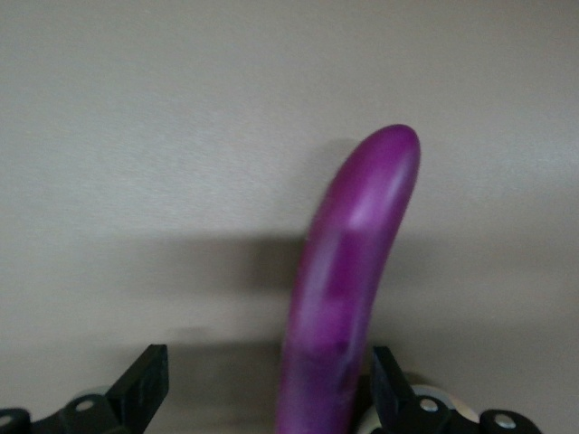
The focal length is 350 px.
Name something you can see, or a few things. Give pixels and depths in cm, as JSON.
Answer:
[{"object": "purple eggplant", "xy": [353, 263], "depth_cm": 15.0}]

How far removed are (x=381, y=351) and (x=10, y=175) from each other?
0.624 ft

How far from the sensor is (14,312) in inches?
6.66

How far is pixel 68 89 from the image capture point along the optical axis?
17.1 cm

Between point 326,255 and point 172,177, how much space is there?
0.289 ft

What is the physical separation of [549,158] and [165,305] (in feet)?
0.767

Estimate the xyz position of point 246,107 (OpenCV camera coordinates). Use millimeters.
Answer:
(-24, -59, 183)

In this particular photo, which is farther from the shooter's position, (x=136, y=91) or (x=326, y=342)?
(x=136, y=91)

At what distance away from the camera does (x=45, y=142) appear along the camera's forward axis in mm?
170

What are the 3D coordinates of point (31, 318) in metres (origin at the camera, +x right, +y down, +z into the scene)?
(-0.128, 0.048, 0.170)

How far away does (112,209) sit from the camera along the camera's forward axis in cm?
17.5

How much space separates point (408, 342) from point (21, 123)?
229mm

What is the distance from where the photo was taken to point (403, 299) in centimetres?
19.4

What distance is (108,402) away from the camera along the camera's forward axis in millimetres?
107

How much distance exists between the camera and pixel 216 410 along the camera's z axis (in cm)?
18.1

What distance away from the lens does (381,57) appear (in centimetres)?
19.2

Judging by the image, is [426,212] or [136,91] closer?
[136,91]

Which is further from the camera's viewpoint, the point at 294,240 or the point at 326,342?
the point at 294,240
